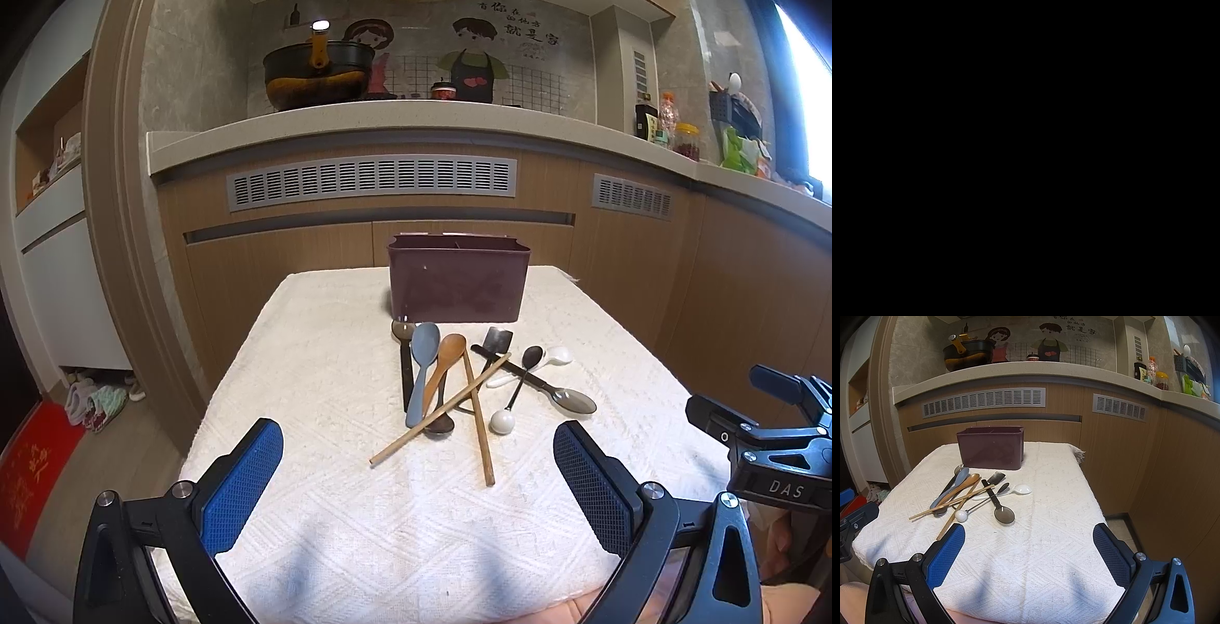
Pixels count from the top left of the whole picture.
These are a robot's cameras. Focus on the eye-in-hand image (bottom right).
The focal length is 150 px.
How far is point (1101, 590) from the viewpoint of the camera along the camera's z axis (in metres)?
0.136

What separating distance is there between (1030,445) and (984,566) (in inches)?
18.80

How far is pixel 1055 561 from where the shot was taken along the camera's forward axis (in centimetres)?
18.4

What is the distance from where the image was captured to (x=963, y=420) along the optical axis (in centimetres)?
61.3

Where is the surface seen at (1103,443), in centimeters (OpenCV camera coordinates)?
(32.7, -12.4, 61.6)

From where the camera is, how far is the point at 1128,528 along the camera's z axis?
0.796 meters

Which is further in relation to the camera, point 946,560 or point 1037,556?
point 1037,556

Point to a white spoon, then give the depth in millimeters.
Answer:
(1014, 491), 323 millimeters

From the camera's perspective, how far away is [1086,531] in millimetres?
230

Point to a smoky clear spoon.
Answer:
(1004, 513)

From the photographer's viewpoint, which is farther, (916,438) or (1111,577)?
(916,438)

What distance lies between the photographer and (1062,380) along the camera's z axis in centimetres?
51.3

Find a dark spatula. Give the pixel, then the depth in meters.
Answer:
[996, 477], 0.367 meters

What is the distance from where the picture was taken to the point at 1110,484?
0.715m

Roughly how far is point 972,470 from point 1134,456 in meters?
0.723

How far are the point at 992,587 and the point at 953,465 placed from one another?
395 millimetres

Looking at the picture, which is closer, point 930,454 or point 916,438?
point 930,454

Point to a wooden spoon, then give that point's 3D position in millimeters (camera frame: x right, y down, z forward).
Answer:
(963, 485), at (-161, 35, 342)

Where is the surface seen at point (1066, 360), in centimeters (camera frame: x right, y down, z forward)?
(27.1, -82.5, 89.9)

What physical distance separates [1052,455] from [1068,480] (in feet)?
0.525

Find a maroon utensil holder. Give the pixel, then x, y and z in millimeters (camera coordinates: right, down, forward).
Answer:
[991,448], at (-101, -57, 392)

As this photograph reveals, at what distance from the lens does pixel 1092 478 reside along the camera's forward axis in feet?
2.320
